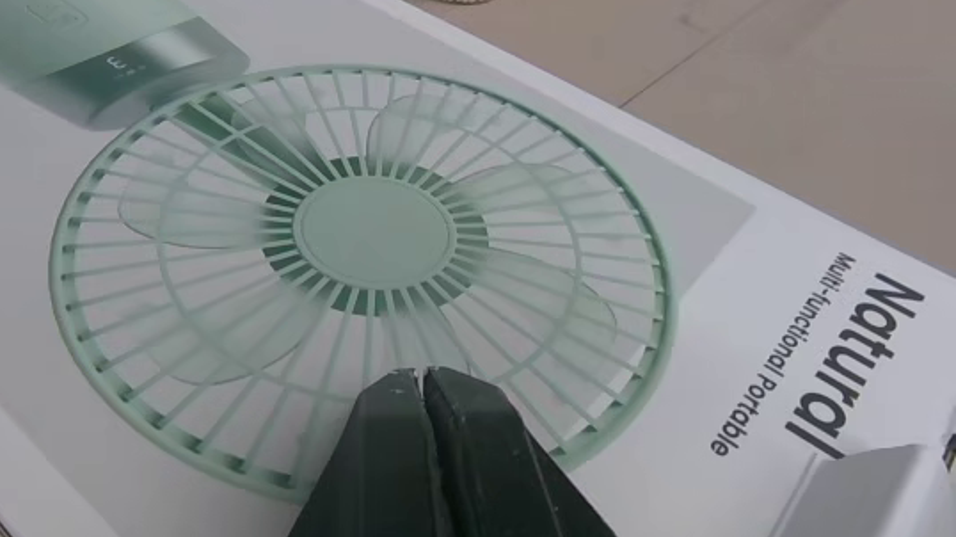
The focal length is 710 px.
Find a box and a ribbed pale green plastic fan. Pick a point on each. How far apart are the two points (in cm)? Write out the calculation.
Box: at (164, 182), depth ≈ 13.4 cm
Ribbed pale green plastic fan: at (294, 235), depth ≈ 12.9 cm
Gap across the image ≈ 2.7 cm
Depth gap = 13.4 - 12.9 = 0.5 cm
Distance = sqrt(gap across the image^2 + depth gap^2) = sqrt(2.7^2 + 0.5^2) = 2.7 cm
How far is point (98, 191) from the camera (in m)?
0.130
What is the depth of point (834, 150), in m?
0.322
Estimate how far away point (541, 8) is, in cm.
39.5
